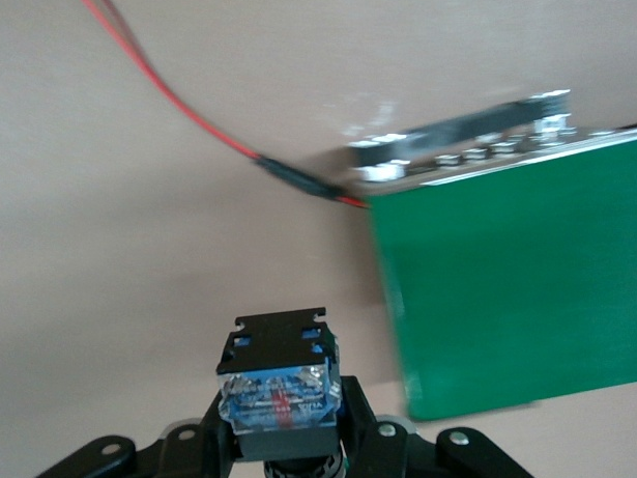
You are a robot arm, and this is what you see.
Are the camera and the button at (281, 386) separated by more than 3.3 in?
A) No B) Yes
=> B
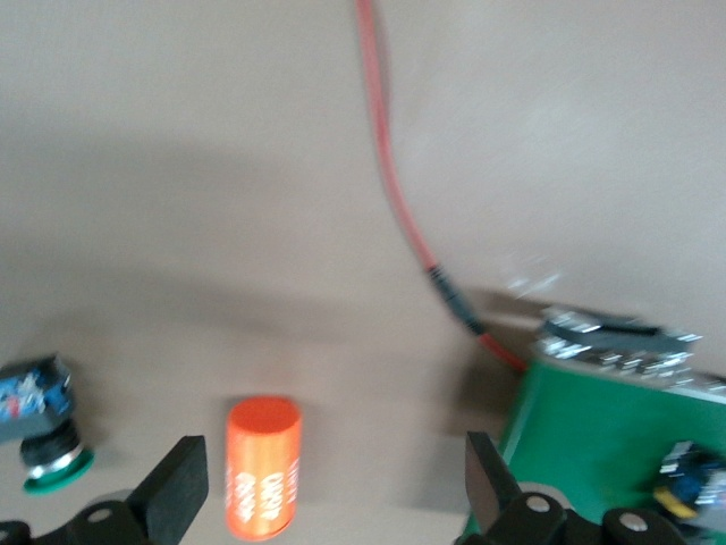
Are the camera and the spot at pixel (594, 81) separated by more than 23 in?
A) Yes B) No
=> B
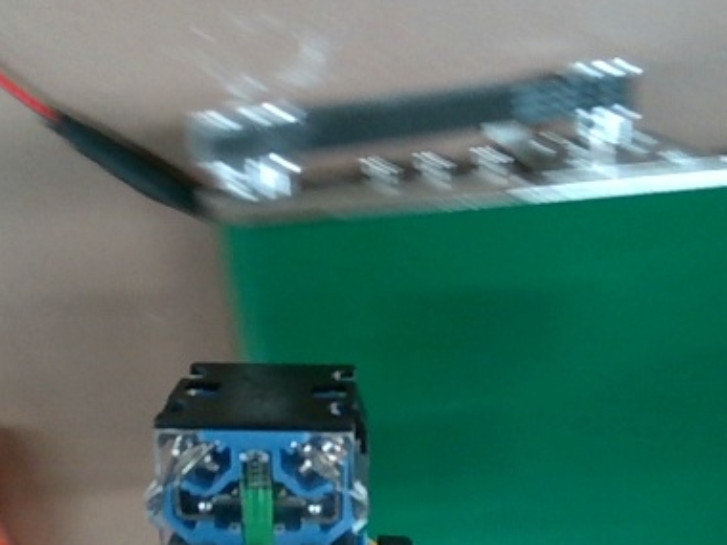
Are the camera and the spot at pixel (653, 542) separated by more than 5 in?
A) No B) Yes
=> B
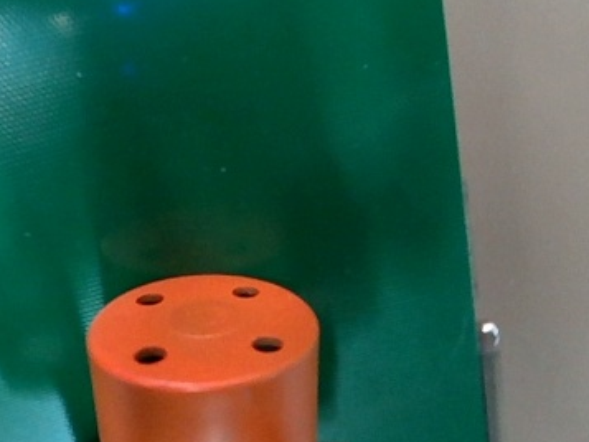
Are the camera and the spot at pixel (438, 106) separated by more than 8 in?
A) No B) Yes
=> A
